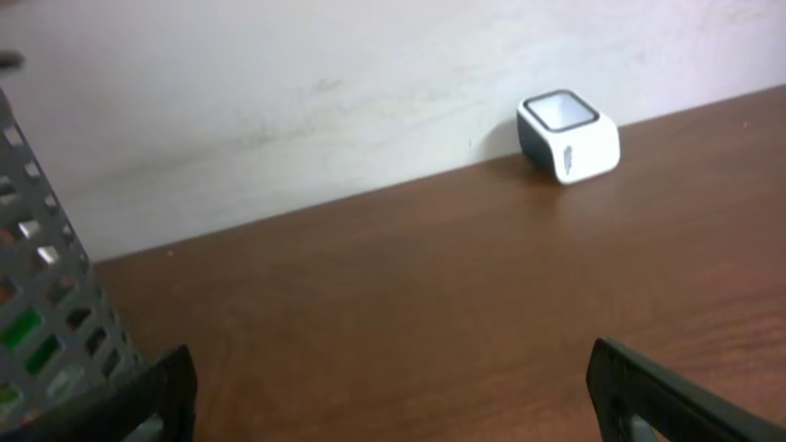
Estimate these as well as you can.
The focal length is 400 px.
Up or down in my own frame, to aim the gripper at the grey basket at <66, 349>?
down
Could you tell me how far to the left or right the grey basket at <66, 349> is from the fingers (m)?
0.203 meters left
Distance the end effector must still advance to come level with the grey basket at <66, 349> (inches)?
4.5 inches
